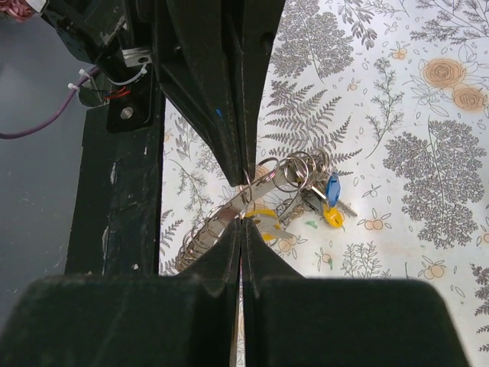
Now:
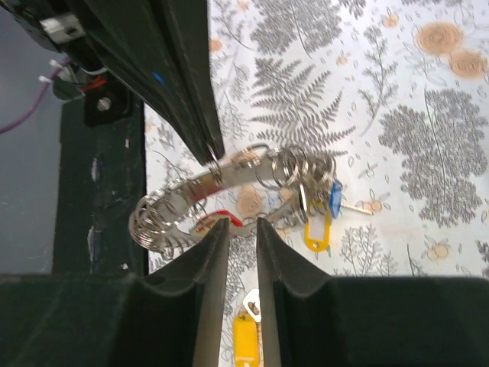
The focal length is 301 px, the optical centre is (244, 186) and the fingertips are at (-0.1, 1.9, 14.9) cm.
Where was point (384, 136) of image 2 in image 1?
[389, 160]
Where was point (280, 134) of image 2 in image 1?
[291, 151]
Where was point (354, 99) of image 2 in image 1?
[361, 124]
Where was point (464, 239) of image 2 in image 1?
[459, 261]
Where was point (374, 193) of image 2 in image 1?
[376, 212]
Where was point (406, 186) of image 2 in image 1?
[406, 207]
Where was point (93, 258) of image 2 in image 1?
[106, 256]
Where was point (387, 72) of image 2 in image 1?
[394, 100]
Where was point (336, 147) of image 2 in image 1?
[343, 167]
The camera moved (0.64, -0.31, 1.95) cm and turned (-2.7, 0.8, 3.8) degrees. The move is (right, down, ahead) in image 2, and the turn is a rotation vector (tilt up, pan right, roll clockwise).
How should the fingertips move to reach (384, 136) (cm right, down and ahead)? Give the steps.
Match in image 1: (389, 160)
Lens distortion: small
With the camera's turn undone = (389, 160) rotated by (2.7, -0.8, -3.8) degrees = (382, 136)
Shift in x = 382 - 384 = -2 px, too small to triangulate
Estimated depth ≈ 28.5 cm
Right of the camera ≈ 13.4 cm
Down from the camera ≈ -4.8 cm
Offset = (right, down, depth) - fingertips = (13.4, -4.8, 28.5) - (-0.1, 1.9, 14.9) = (13.5, -6.7, 13.6) cm
If I closed now, would that point be between the fingertips? no
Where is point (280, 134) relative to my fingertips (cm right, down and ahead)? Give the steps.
Match in image 1: (291, 151)
Lens distortion: small
With the camera's turn undone = (291, 151) rotated by (2.7, -0.8, -3.8) degrees = (284, 134)
Shift in x = 284 - 280 = 4 px, too small to triangulate
Estimated depth ≈ 31.5 cm
Right of the camera = (x - centre x) × depth / focal length = (280 - 244) × 31.5 / 301 = 3.8 cm
Down from the camera = (y - centre y) × depth / focal length = (134 - 186) × 31.5 / 301 = -5.4 cm
Offset = (right, down, depth) - fingertips = (3.8, -5.4, 31.5) - (-0.1, 1.9, 14.9) = (3.9, -7.3, 16.6) cm
If I closed now, would that point be between the fingertips? no
